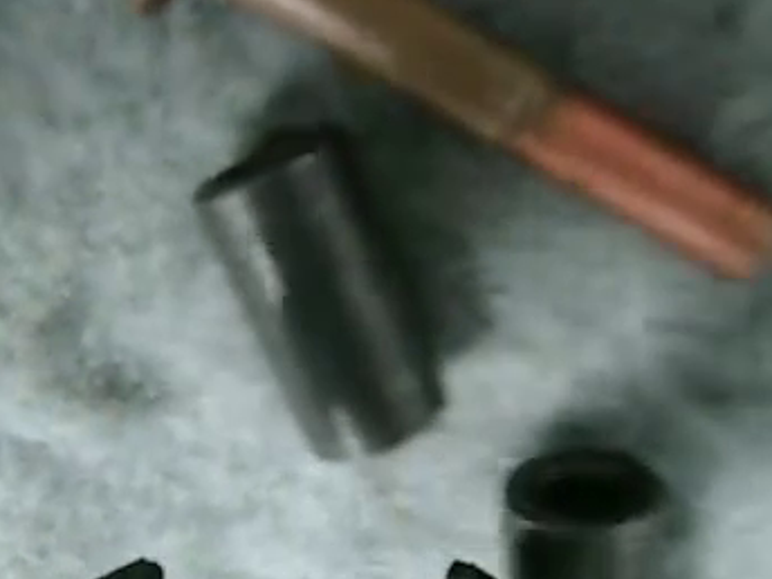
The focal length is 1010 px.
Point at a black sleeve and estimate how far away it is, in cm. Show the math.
Pixel: (326, 292)
Edge pixels: (253, 327), (400, 256)
Size in pixels = sqrt((400 - 253)^2 + (327 - 256)^2) = 163 px
Real size: about 1.8 cm
Distance from the camera = focal length * real size / size in pixels = 1010 * 1.8 / 163 = 11.2 cm
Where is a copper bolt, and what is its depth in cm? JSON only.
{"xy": [427, 68], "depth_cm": 9.9}
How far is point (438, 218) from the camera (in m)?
0.114
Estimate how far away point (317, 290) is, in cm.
10.8
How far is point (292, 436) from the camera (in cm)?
13.4
